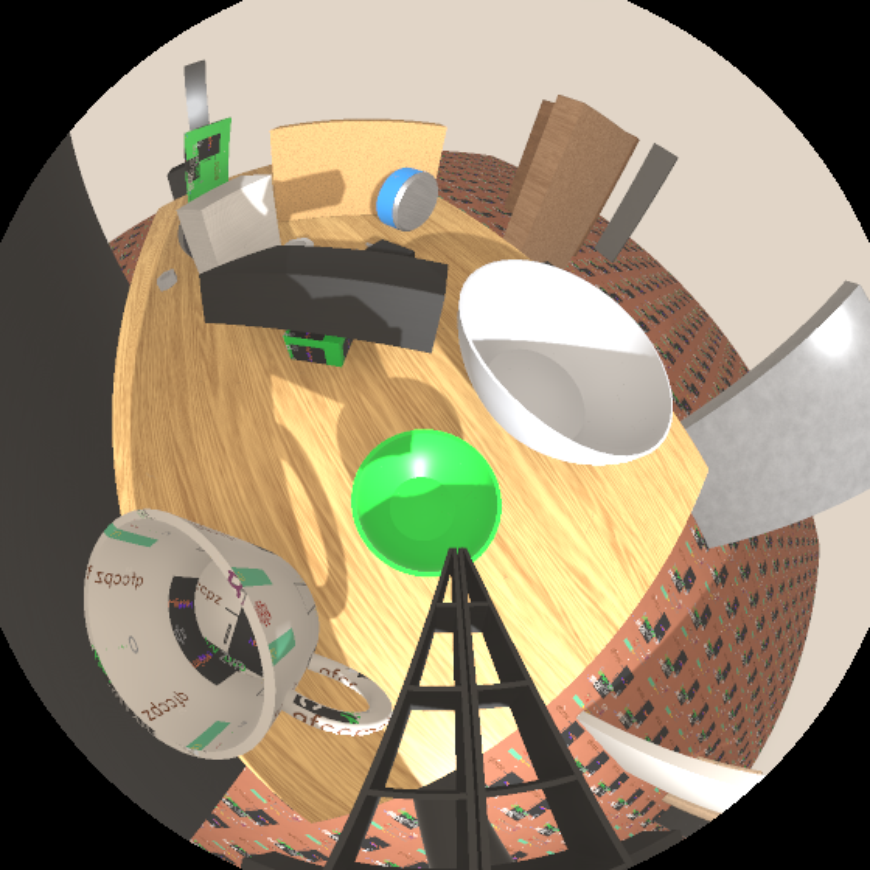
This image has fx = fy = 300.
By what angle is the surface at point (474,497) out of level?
49 deg.
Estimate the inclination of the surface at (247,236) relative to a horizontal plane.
90 deg.
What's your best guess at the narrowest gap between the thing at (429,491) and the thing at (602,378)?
2.1 cm.
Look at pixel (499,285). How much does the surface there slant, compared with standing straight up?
19 deg.
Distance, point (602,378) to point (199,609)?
34.8 cm.
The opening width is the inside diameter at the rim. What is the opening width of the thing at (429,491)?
7.6 cm.
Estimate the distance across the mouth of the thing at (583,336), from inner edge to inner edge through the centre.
16.2 cm.
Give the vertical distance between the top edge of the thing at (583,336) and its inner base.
6.9 cm.
